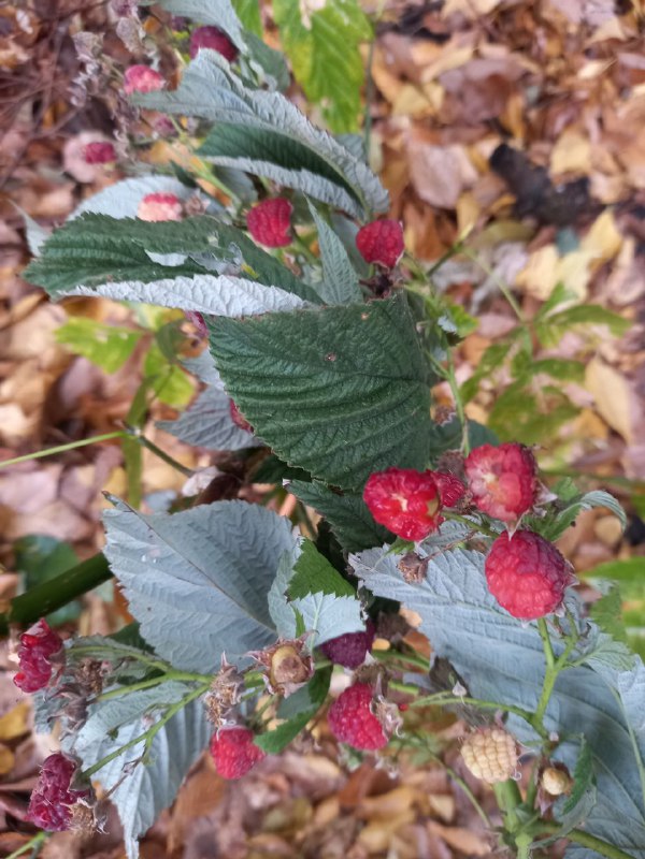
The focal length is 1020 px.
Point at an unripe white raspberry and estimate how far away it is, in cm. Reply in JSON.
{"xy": [490, 754], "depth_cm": 24.2}
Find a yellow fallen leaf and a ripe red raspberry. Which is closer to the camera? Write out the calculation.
Yellow fallen leaf: pixel (611, 396), depth ≈ 51.3 cm
Ripe red raspberry: pixel (527, 574), depth ≈ 20.6 cm
Comparison: 20.6 < 51.3
Closer: ripe red raspberry
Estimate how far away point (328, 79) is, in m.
0.398
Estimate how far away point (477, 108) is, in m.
0.539
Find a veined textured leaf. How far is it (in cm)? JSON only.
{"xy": [153, 255], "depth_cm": 23.4}
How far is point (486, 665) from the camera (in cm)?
27.7
